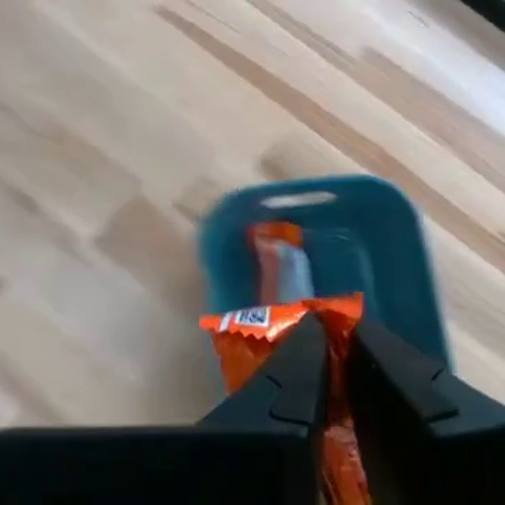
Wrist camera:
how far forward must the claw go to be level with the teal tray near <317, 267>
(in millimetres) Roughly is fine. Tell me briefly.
138 mm or so.
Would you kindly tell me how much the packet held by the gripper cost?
I'm sorry, but I can't tell its price from the photo.
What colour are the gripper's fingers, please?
They are black.
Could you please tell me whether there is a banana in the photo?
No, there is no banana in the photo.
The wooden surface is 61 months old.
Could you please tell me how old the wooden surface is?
61 months old.
